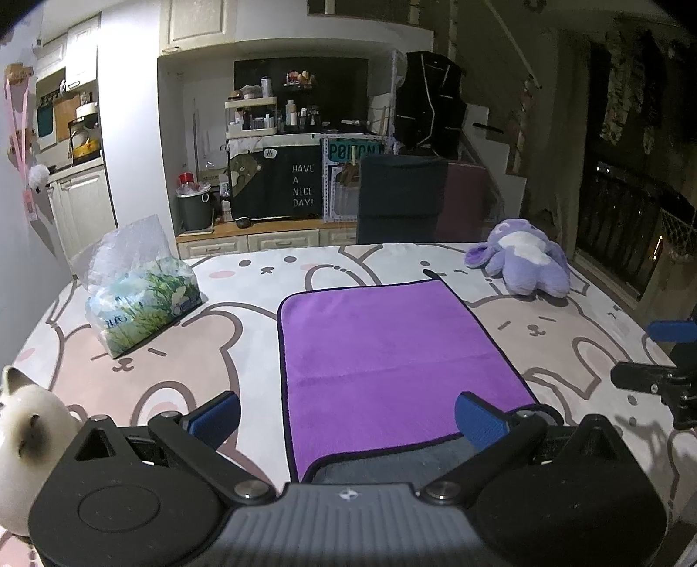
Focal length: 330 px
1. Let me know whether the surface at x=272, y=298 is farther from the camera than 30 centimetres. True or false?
true
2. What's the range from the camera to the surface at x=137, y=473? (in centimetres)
5.6 centimetres
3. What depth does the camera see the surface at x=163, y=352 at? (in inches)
15.5 inches
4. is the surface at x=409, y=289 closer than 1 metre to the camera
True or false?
true
